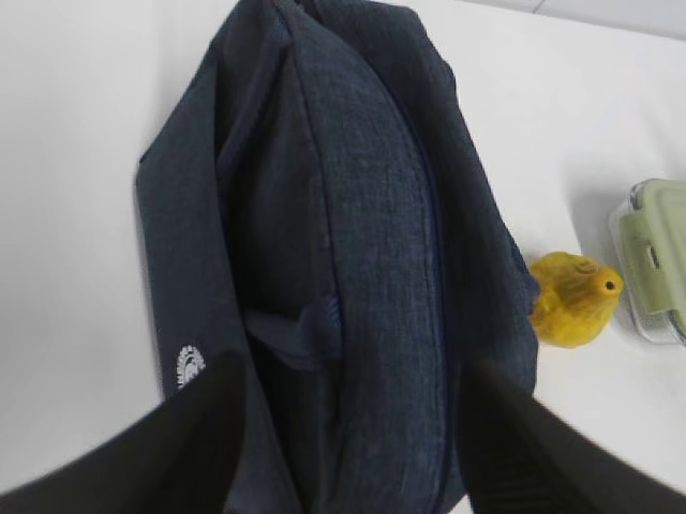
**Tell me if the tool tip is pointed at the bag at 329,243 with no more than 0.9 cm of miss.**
No.

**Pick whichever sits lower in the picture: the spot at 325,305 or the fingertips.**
The fingertips.

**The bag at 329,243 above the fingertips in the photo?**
Yes.

